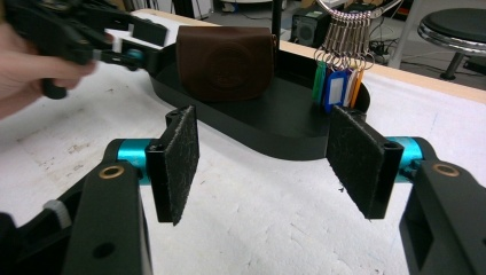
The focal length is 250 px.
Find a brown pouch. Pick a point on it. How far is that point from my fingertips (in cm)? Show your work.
Where the fingertips would meet: pixel (262, 151), depth ≈ 11.2 cm
Brown pouch: pixel (225, 54), depth ≈ 26.7 cm
Forward = object depth − fingertip depth = 26.7 − 11.2 = 15.5 cm
Right of the fingertips ≈ -2.8 cm
Down from the fingertips ≈ -9.5 cm
Distance = √(forward² + right² + down²) = √(15.5² + (-2.8)² + (-9.5)²) = 18.4 cm
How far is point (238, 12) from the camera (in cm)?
272.7
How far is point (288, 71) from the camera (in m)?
0.35
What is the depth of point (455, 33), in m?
0.76
